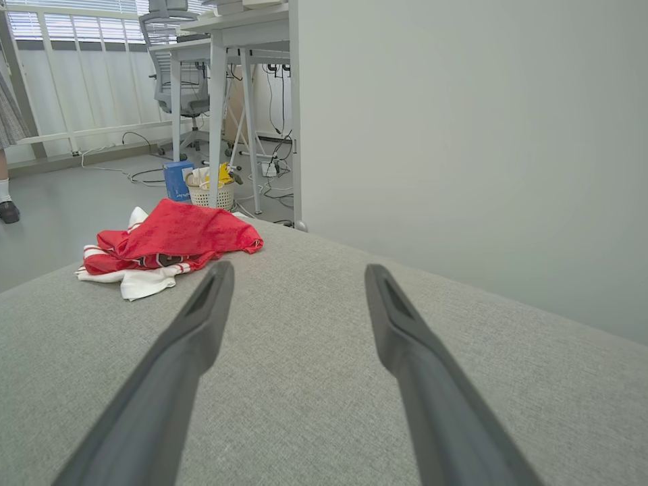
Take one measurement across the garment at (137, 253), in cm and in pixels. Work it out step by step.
True span ~ 21.7 cm
Edges: (78, 279), (232, 214)
Apparent span = sqrt((232 - 78)**2 + (279 - 214)**2) = 167 px
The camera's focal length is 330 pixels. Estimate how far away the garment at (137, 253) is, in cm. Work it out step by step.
Distance = focal length * true span / apparent span = 330 * 21.7 / 167 = 42.9 cm
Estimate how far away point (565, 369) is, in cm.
26.6
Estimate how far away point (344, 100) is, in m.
0.67
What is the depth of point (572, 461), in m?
0.20
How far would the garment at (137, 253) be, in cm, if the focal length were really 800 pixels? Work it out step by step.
Distance = focal length * true span / apparent span = 800 * 21.7 / 167 = 104.0 cm
